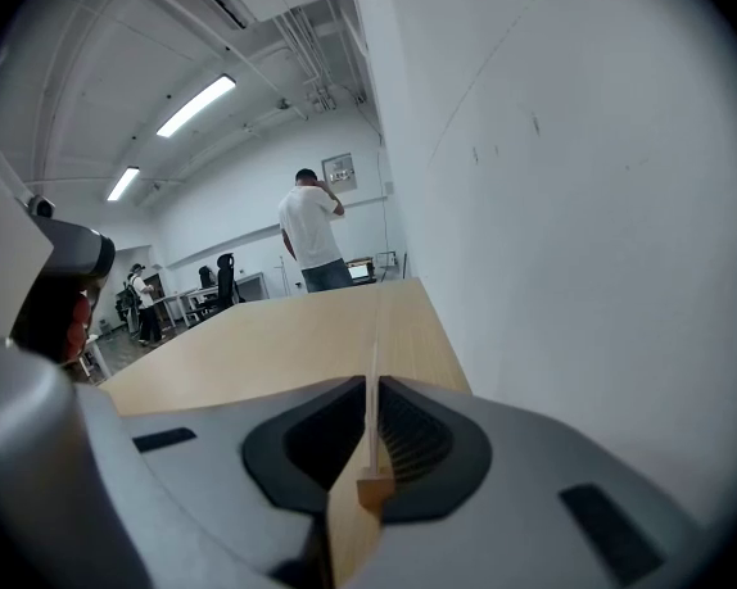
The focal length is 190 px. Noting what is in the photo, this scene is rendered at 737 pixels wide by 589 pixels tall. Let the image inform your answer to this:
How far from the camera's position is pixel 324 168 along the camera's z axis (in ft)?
8.087

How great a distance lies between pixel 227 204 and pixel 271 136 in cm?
141.6

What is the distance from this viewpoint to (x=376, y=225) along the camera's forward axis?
2.721 m

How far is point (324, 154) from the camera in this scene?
238.3 centimetres

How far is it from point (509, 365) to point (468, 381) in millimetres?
142

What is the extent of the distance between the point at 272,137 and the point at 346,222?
1880 mm

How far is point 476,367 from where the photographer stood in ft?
0.684

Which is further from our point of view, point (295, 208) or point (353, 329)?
point (295, 208)

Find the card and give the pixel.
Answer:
(372, 372)

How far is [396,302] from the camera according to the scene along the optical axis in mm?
598

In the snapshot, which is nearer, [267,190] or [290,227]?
[290,227]

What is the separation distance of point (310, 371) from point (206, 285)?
4472 millimetres

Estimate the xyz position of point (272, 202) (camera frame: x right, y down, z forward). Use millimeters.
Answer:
(-1544, -1478, 2720)

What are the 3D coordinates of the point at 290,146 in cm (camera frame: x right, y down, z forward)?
(-119.4, -225.2, 237.3)

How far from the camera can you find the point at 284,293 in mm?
3332

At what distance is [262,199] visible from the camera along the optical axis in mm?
2715

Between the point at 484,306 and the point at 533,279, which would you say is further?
the point at 484,306

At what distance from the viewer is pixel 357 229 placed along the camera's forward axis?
9.137 feet
